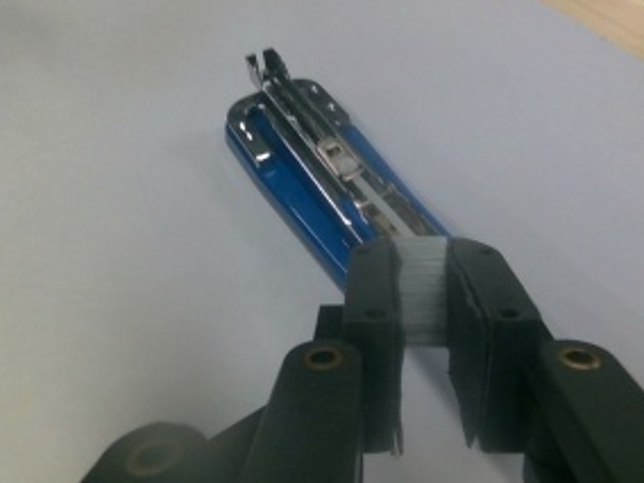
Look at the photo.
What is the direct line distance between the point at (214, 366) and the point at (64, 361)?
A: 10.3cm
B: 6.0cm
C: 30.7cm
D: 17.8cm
B

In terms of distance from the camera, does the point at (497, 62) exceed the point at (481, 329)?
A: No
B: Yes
B

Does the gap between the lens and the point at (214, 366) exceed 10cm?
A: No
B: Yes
B

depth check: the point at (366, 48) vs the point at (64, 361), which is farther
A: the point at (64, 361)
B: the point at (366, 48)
B

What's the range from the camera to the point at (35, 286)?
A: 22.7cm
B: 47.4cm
A

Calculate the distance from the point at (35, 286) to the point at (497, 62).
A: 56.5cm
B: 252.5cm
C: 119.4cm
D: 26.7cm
D

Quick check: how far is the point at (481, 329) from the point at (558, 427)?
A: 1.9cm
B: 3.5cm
A

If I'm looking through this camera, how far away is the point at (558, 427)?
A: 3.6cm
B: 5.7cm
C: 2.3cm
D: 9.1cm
B

